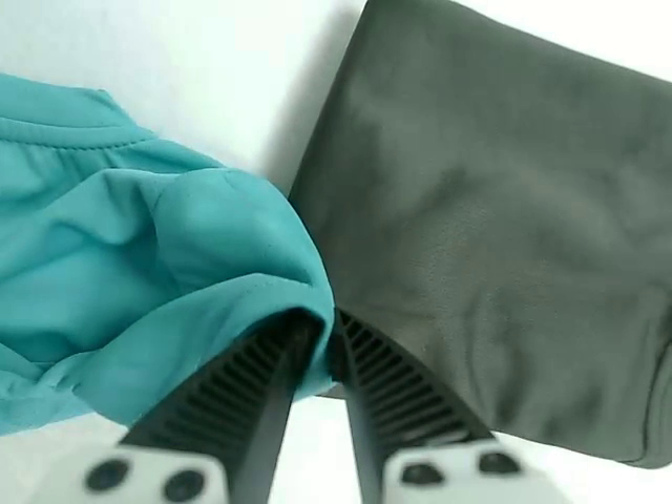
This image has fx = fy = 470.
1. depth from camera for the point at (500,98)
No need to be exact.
180 mm
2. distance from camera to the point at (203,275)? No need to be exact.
153 mm
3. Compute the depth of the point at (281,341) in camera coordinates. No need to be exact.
111 mm
